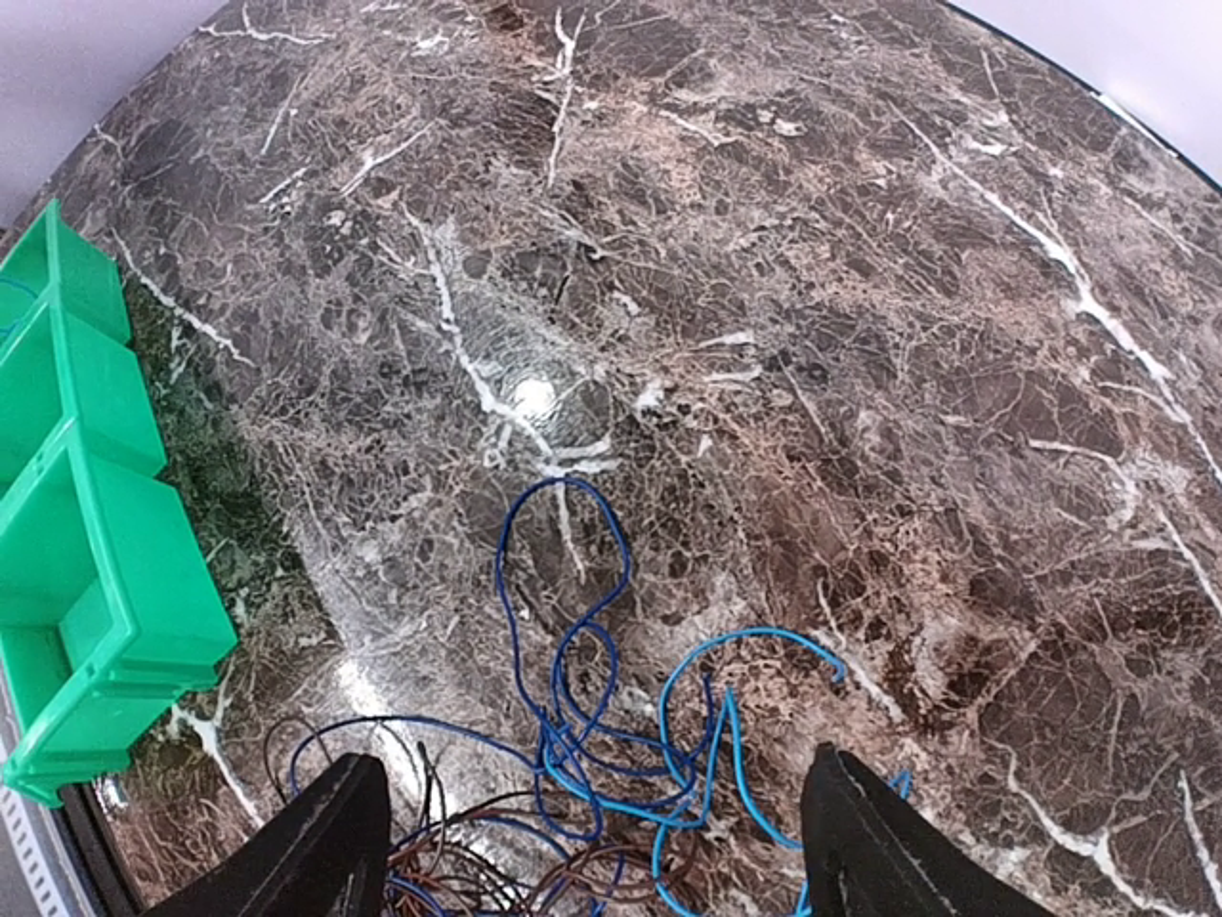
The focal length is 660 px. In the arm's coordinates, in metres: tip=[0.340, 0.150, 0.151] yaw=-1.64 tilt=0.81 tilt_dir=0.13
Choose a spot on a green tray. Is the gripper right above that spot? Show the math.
Green tray: at (117, 625)
Going straight down, the gripper lands at: (674, 729)
Offset right in the picture ≈ -0.201 m
Offset up in the picture ≈ 0.025 m
Picture right, in the arm's axes = (cos(yaw), sin(yaw)) = (cos(-1.64), sin(-1.64)) = (-0.069, -0.998)
Picture up, in the arm's axes = (-sin(yaw), cos(yaw)) = (0.998, -0.069)
Move = offset right × picture right + offset up × picture up = -0.201 × (-0.069, -0.998) + 0.025 × (0.998, -0.069) = (0.039, 0.199) m
Goal = tip + move = (0.340, 0.150) + (0.039, 0.199) = (0.379, 0.349) m
Distance to move = √(0.039² + 0.199²) = 0.203 m
Lined up (within 0.02 m)? 0.203 ≥ 0.02, so no
